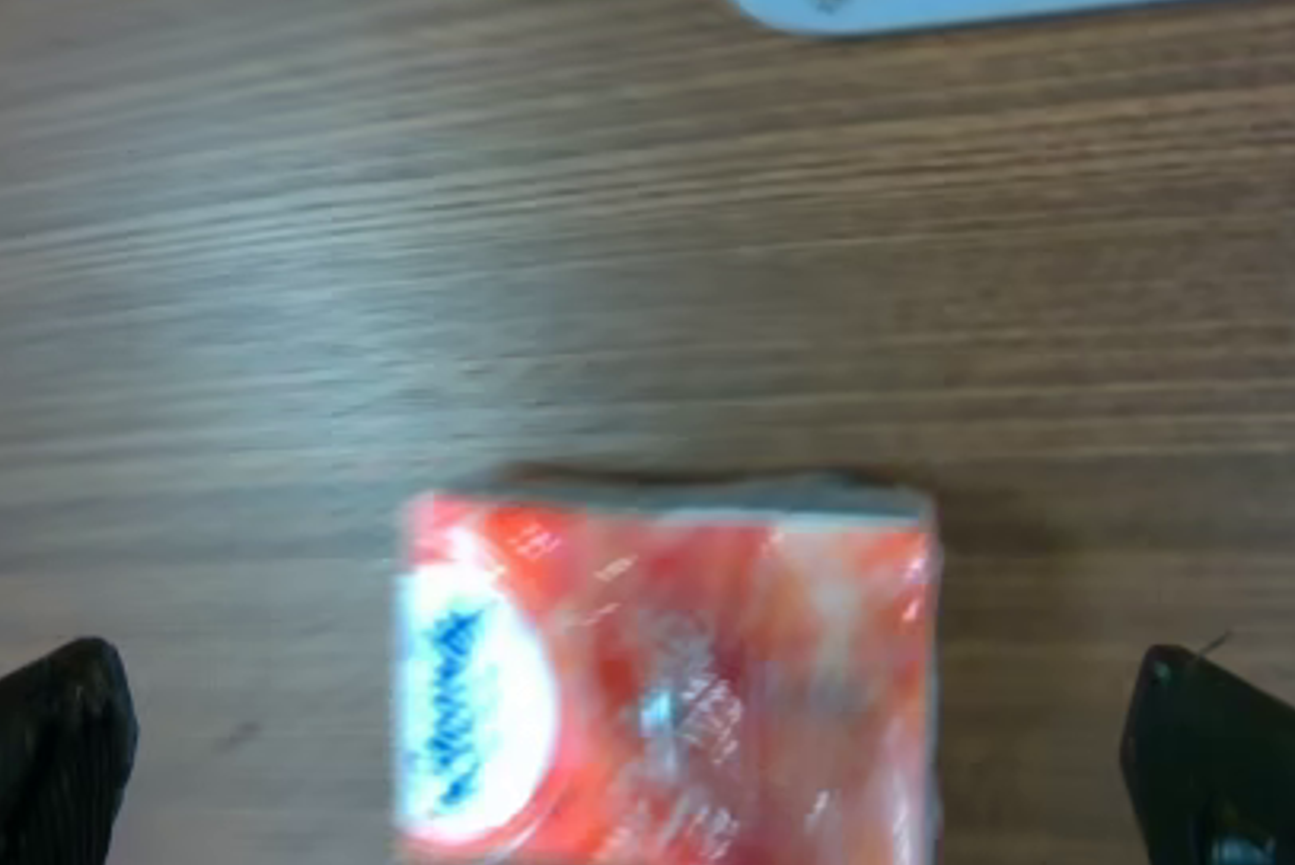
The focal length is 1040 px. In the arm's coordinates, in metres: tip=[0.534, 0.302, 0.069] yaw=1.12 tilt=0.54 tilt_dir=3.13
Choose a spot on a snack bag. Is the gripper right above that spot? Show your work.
Snack bag: at (671, 636)
Going straight down, the gripper lands at: (705, 601)
Error right in the image: about -0.005 m
Error up in the image: about -0.004 m
Image right, in the arm's axes = (cos(yaw), sin(yaw)) = (cos(1.12), sin(1.12)) = (0.436, 0.900)
Image up, in the arm's axes = (-sin(yaw), cos(yaw)) = (-0.900, 0.436)
Move = error right * image right + error up * image up = -0.005 * (0.436, 0.900) + (-0.004) * (-0.900, 0.436) = (0.001, -0.006) m
Goal = tip + move = (0.534, 0.302) + (0.001, -0.006) = (0.535, 0.296) m
Distance to move = sqrt(0.001^2 + (-0.006)^2) = 0.006 m
Lined up (within 0.02 m)? 0.006 < 0.02, so yes
